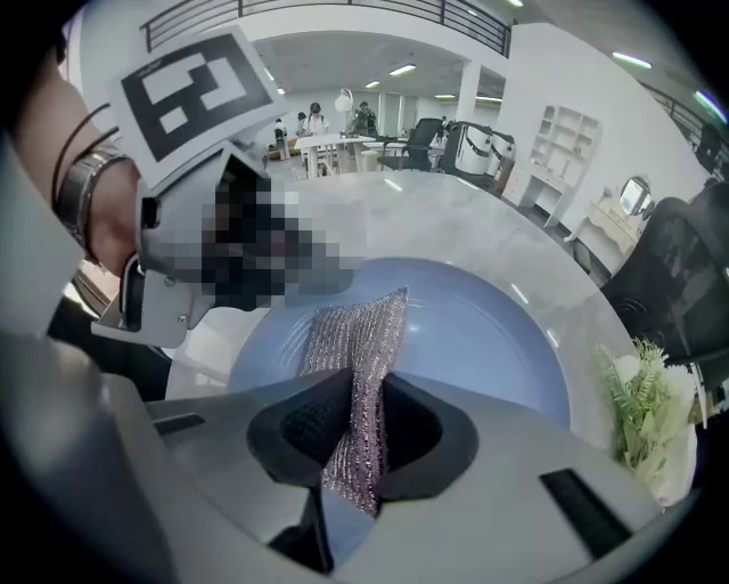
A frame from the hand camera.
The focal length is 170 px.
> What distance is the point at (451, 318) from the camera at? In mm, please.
153 mm
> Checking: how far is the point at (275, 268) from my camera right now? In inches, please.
4 in
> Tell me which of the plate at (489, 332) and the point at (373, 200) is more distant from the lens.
the point at (373, 200)
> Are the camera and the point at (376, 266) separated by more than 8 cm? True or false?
true
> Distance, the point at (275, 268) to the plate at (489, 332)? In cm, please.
18 cm
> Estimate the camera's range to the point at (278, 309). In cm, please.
13 cm
